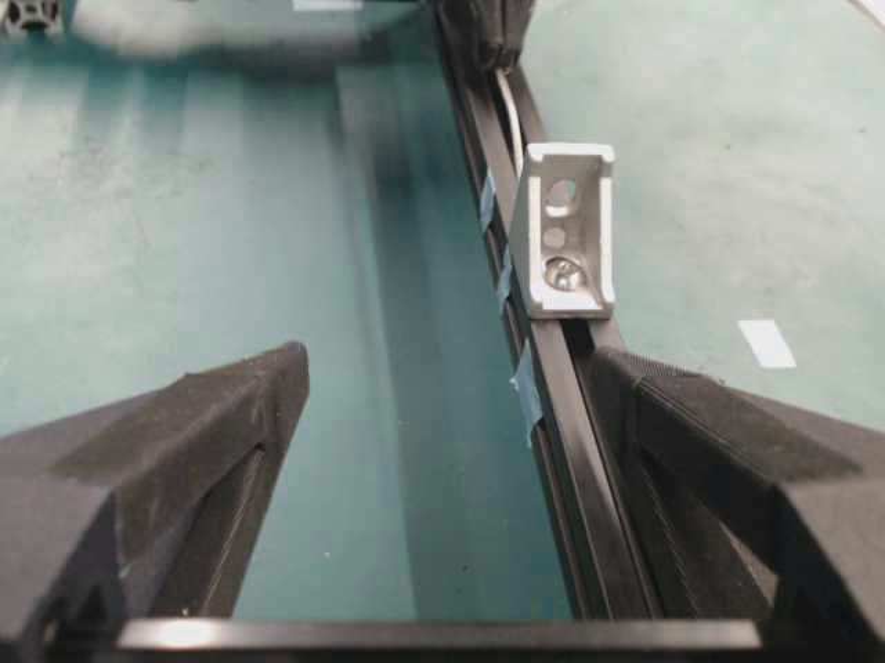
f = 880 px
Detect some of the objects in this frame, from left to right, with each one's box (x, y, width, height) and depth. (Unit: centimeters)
1. blue tape piece: [480, 170, 16, 63]; 23.1 cm
2. blue tape piece: [496, 246, 17, 68]; 21.4 cm
3. silver metal bracket: [509, 144, 106, 175]; 20.3 cm
4. blue tape piece: [510, 341, 33, 107]; 19.7 cm
5. white tape piece: [738, 320, 58, 49]; 24.4 cm

